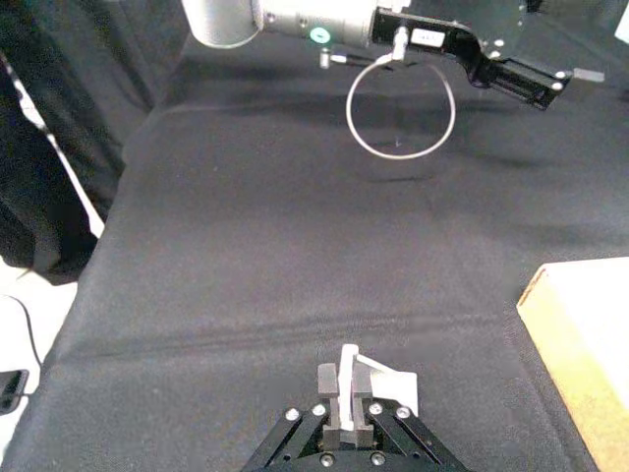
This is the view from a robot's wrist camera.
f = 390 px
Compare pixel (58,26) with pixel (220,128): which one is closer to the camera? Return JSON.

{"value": "pixel (220,128)"}

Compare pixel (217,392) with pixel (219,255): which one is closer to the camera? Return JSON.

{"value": "pixel (217,392)"}

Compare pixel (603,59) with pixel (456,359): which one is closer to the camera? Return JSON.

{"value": "pixel (456,359)"}

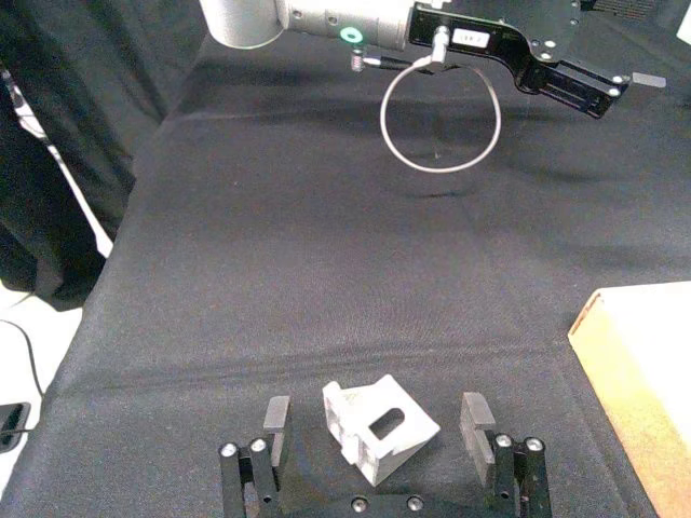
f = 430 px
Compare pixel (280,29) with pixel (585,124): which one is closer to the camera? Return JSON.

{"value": "pixel (280,29)"}

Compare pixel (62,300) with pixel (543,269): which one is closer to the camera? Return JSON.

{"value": "pixel (543,269)"}

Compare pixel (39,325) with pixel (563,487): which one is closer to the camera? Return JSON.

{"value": "pixel (563,487)"}

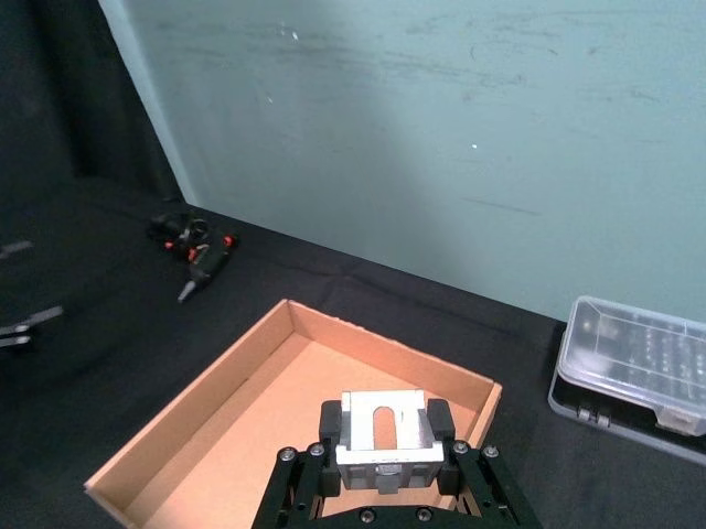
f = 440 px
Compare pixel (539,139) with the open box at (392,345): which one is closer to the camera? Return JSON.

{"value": "open box at (392,345)"}

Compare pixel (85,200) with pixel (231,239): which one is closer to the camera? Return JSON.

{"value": "pixel (231,239)"}

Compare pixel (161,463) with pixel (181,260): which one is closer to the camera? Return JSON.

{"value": "pixel (161,463)"}

